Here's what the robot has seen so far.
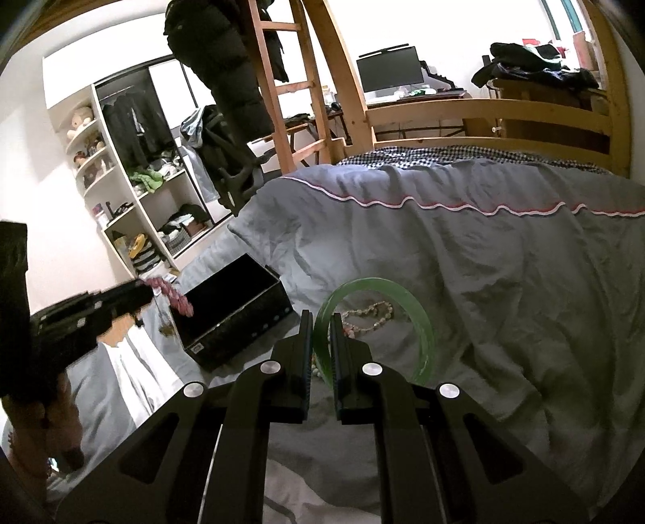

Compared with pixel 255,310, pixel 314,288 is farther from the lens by 6.6 centimetres.
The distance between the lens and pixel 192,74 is 166.3 centimetres.
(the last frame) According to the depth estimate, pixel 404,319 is 31.0 centimetres from the camera.
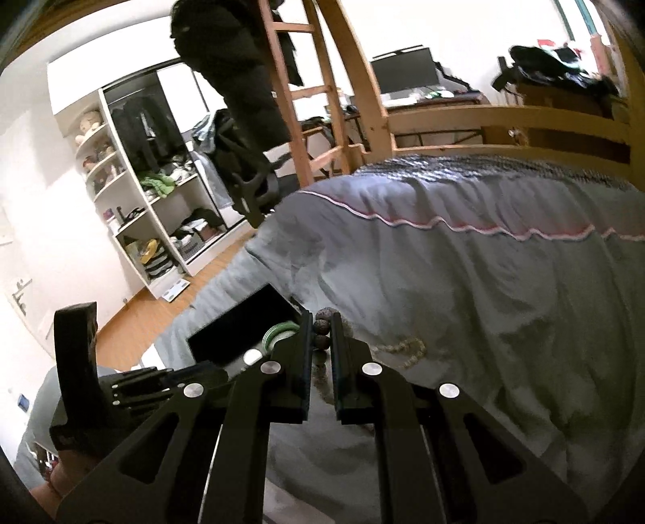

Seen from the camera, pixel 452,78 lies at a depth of 131.8 centimetres.
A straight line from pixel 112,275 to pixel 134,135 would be 136.3 centimetres long.
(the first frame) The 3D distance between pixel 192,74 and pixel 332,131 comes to 153.4 centimetres.
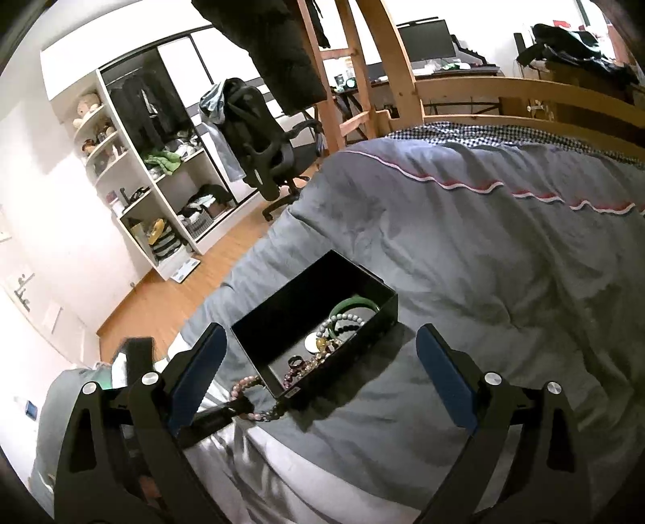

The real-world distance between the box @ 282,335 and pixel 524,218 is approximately 40.5 centimetres.
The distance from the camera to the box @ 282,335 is 33.5 centimetres.
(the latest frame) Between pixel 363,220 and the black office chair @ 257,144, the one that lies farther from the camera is the black office chair @ 257,144.
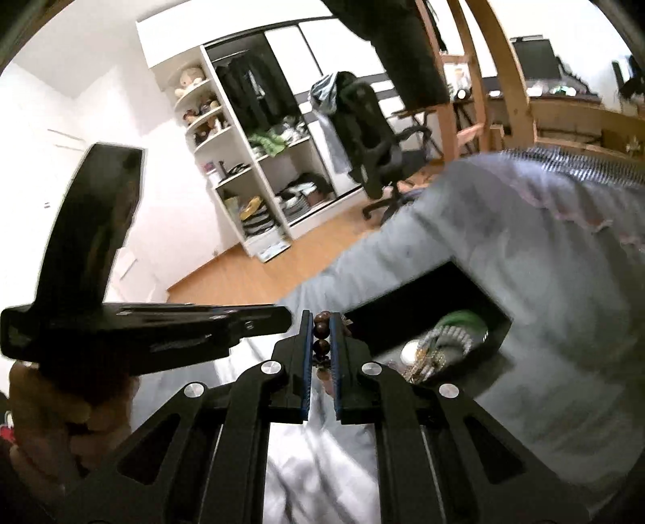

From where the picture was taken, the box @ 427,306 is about 30.2 centimetres away.
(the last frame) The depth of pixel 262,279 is 180.8 centimetres.
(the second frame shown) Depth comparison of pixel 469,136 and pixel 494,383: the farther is pixel 469,136.
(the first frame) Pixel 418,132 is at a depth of 178.0 centimetres.
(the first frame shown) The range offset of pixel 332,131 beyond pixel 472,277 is 169.1 centimetres.
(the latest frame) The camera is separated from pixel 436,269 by 28.5 centimetres.
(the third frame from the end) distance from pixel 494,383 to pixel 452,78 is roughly 203.4 centimetres
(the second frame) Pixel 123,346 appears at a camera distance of 150.6 centimetres.
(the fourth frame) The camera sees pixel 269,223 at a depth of 225.9 centimetres.
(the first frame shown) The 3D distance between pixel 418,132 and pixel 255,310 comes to 204.2 centimetres.
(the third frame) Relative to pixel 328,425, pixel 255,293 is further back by 14.7 centimetres.
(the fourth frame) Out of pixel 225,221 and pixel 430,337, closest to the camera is pixel 430,337.
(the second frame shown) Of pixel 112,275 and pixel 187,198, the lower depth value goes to pixel 112,275.
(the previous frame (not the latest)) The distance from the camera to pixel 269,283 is 38.2 centimetres.
